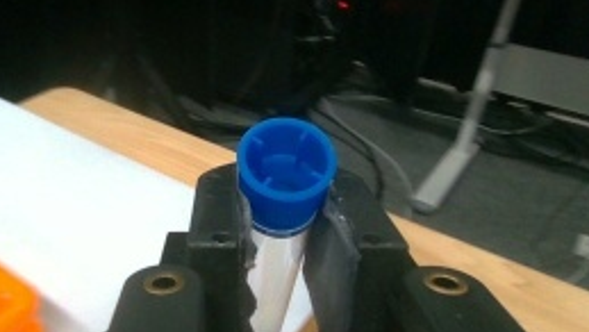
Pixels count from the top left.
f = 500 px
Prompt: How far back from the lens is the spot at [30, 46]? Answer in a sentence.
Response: In camera coordinates, the spot at [30, 46] has a depth of 131.1 centimeters.

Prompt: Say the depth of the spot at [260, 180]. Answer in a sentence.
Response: Relative to the camera, the spot at [260, 180] sits at a depth of 7.9 centimeters.

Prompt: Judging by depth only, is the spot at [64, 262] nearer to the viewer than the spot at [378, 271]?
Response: Nope

